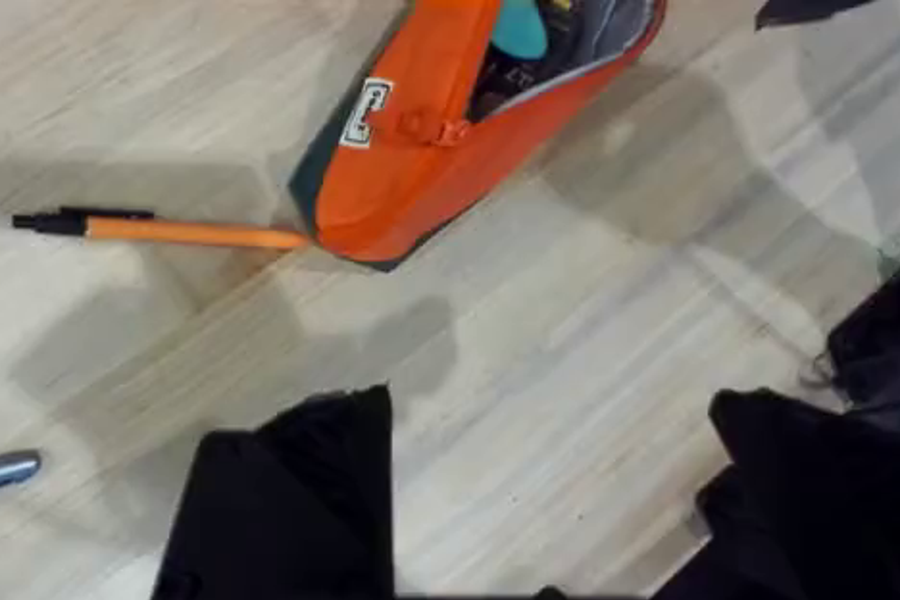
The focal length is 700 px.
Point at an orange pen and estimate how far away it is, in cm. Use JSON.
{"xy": [102, 224], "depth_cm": 34.9}
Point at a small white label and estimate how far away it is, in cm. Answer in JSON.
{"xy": [375, 89], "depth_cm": 35.9}
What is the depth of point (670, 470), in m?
0.513
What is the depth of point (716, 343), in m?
0.516
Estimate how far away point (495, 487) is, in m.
0.460
